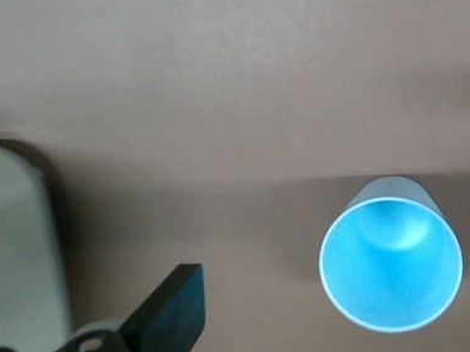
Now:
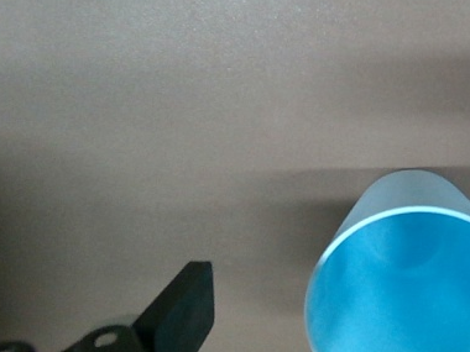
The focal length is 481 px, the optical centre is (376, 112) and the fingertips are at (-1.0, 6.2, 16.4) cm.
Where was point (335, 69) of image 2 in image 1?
[338, 107]
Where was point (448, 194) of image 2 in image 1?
[414, 191]
